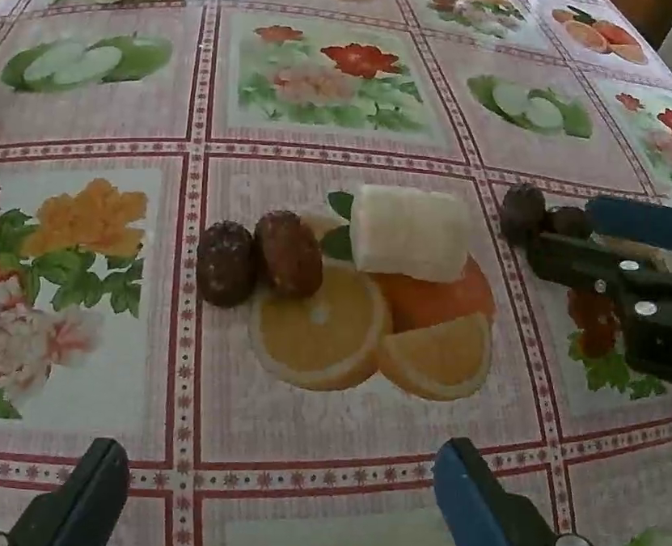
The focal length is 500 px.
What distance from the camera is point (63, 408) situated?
12.2cm

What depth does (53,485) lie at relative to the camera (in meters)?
0.110

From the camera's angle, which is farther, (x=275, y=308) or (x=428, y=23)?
(x=428, y=23)

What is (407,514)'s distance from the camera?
131mm

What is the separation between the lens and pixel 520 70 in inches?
10.99

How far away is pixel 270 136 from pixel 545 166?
0.136 metres

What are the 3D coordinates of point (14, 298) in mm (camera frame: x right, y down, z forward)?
(-102, 6, 135)

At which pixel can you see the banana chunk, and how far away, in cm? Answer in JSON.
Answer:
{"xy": [409, 242], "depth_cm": 15.1}

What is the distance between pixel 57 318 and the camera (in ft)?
0.446

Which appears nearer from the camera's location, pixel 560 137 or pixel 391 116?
pixel 391 116

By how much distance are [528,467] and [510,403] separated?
2.3cm

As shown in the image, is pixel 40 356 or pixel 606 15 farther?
pixel 606 15

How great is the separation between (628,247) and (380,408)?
15.7 centimetres

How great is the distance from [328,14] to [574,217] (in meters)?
0.176

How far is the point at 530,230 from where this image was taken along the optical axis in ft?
0.622

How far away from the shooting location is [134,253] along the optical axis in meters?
0.154

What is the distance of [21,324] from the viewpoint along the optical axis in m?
0.131

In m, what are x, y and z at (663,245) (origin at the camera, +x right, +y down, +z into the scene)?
(0.146, -0.015, 0.187)
